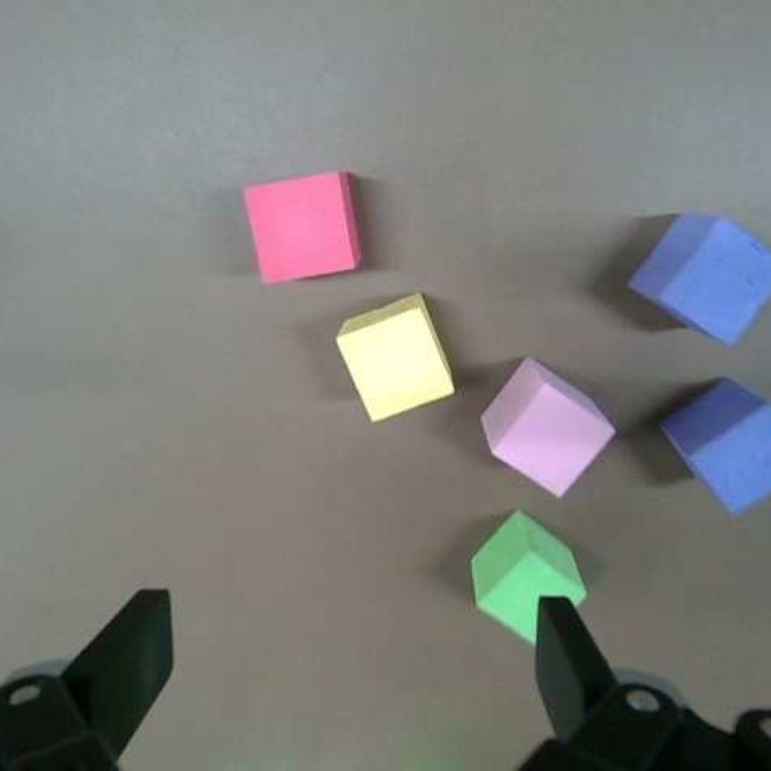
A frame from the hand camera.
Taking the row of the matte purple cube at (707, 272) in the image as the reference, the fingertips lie below it.
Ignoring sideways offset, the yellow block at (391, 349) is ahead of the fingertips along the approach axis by 25.1 centimeters.
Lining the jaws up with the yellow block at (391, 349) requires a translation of 0.8 centimeters to the right and 6.9 centimeters up.
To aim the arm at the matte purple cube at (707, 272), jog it 20.6 centimeters to the right and 11.7 centimeters up.
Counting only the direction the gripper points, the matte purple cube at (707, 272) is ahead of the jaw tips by 23.4 centimeters.
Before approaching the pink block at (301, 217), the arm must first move 4.7 centimeters to the left and 15.0 centimeters up.
